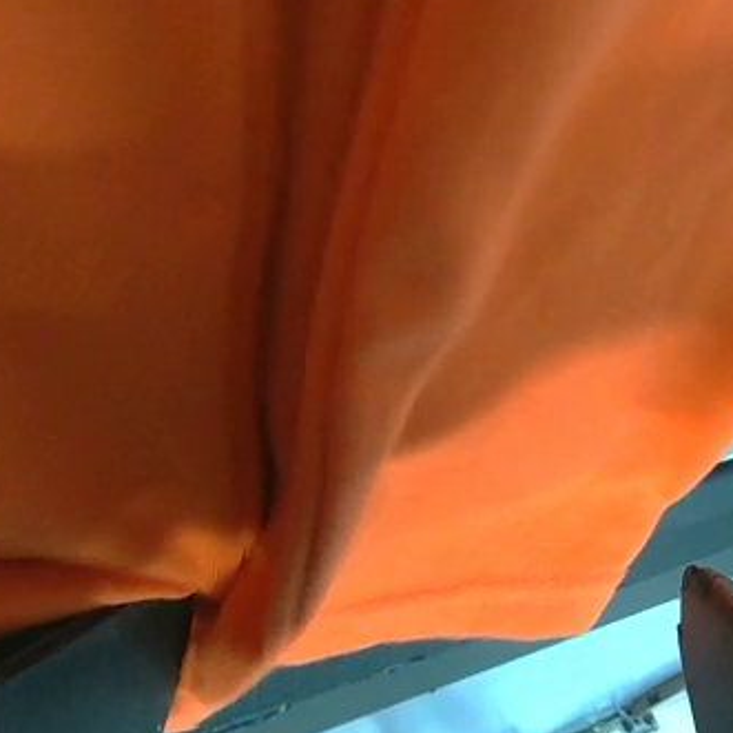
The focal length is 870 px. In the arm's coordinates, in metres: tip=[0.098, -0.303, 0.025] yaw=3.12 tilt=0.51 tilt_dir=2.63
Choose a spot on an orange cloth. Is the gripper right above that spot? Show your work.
Orange cloth: at (328, 284)
Where the gripper would land: (418, 562)
Offset right in the picture: about -0.004 m
Offset up in the picture: about 0.073 m
Picture right, in the arm's axes = (cos(yaw), sin(yaw)) = (cos(3.12), sin(3.12)) = (-1.000, 0.022)
Picture up, in the arm's axes = (-sin(yaw), cos(yaw)) = (-0.022, -1.000)
Move = offset right * picture right + offset up * picture up = -0.004 * (-1.000, 0.022) + 0.073 * (-0.022, -1.000) = (0.002, -0.073) m
Target = tip + move = (0.098, -0.303) + (0.002, -0.073) = (0.100, -0.376) m
Distance to move = sqrt(0.002^2 + (-0.073)^2) = 0.073 m
Lined up (within 0.02 m)? 0.073 >= 0.02, so no
